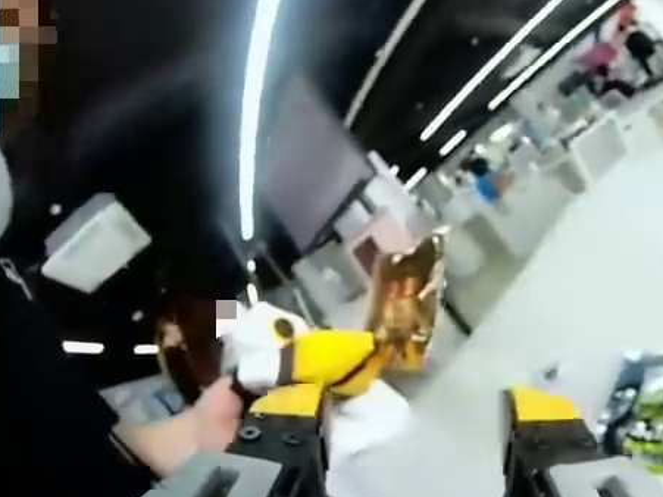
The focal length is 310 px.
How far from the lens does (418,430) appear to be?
1.526 feet

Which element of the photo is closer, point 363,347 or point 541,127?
point 363,347

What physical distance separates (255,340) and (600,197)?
1.030 metres

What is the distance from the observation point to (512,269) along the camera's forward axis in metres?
2.672

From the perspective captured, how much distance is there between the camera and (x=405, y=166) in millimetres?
4955

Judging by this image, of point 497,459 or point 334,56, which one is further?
point 334,56

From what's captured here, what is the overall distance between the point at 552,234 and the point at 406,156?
438.7 cm

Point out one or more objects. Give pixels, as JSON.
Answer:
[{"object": "green packet", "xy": [657, 408]}]

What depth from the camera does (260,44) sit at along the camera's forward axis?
1.722m

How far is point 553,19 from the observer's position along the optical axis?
2.596 metres

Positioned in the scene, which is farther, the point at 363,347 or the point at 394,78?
the point at 394,78

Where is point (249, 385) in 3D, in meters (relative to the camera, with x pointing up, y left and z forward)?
(-0.085, 0.056, 0.180)

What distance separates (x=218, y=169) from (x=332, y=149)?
2665mm

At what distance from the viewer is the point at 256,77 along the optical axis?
1.973m

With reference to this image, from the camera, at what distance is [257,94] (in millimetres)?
2146

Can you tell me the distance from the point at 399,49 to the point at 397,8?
0.580m

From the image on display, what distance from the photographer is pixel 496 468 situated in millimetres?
262

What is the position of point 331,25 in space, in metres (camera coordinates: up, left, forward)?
(1.945, 0.118, 2.253)
